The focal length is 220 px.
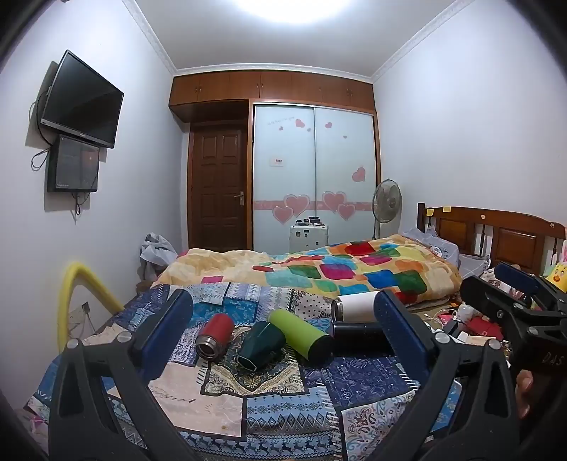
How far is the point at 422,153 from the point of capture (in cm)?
161.2

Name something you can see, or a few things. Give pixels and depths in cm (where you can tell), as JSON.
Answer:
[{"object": "wooden headboard", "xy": [496, 234]}, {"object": "white flask", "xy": [356, 307], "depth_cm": 46.9}, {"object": "black flask", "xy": [358, 337], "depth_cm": 37.5}, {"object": "red flask", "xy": [215, 335], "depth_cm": 38.0}, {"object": "yellow padded rail", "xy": [63, 301]}, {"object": "dark green cup", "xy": [261, 344], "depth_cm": 35.3}]

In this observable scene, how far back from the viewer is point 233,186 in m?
2.87

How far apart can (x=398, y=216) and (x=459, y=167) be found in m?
0.98

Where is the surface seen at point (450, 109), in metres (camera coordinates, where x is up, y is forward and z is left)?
(0.929, 1.128, -1.294)

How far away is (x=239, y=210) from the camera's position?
2.91 m

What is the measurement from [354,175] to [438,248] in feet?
4.83

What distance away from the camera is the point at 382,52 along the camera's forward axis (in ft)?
5.34

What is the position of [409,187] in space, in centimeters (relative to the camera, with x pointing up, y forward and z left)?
(40.8, 188.5, -124.2)

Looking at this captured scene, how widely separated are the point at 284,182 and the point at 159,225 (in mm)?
1474

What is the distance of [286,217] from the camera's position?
2407 millimetres

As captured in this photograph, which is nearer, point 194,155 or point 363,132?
point 363,132

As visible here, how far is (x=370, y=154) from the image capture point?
2413 mm

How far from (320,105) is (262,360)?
2.61 metres

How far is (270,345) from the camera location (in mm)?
359

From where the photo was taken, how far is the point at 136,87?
4.218 ft

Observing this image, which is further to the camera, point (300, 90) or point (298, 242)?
point (300, 90)

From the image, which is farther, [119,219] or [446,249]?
[119,219]
